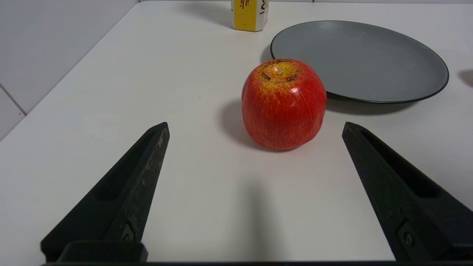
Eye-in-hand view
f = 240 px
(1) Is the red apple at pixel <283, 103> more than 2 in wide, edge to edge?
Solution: Yes.
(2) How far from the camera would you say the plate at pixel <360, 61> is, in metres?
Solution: About 0.335 m.
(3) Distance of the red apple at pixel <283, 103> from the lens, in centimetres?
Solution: About 18.7 cm.
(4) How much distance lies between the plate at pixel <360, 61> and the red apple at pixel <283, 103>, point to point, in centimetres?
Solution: About 21.7 cm.
